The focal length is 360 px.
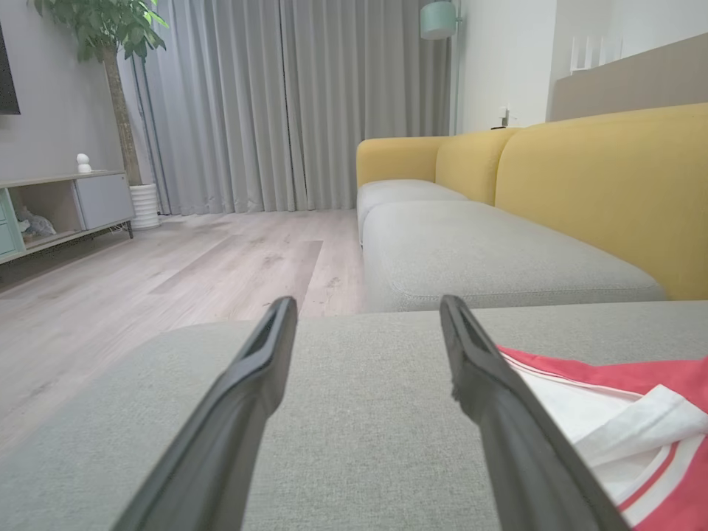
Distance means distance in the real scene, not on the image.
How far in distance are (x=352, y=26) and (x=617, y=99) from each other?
8.934 ft

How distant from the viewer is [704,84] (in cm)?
90.3

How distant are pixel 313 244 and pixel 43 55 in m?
2.118

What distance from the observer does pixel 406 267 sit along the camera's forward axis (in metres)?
0.752

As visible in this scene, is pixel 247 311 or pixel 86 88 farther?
pixel 86 88

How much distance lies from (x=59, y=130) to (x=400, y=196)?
237.9 cm

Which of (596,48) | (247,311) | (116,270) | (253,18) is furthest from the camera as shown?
(253,18)

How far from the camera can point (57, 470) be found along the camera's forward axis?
0.850 ft

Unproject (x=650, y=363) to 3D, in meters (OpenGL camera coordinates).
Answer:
(0.261, -0.087, -0.296)

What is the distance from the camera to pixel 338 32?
3.287 meters

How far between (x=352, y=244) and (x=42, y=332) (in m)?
1.577

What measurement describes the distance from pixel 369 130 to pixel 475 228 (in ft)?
9.289

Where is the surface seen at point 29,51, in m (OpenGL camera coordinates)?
(-2.002, 1.327, -2.219)

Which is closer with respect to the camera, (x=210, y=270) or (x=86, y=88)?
(x=210, y=270)

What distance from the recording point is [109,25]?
254.2 cm

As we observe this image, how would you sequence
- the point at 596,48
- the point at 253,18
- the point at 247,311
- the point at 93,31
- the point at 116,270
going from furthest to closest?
the point at 253,18
the point at 93,31
the point at 116,270
the point at 596,48
the point at 247,311

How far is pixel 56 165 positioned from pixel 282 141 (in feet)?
5.912

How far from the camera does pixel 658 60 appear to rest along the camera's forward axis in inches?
41.68

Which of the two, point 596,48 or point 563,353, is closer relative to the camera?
point 563,353

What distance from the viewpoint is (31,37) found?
2.226 meters

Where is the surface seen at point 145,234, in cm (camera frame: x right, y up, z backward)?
(-161.9, 23.7, -284.1)

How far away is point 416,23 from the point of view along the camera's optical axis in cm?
326.6

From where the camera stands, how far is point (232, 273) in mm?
1863
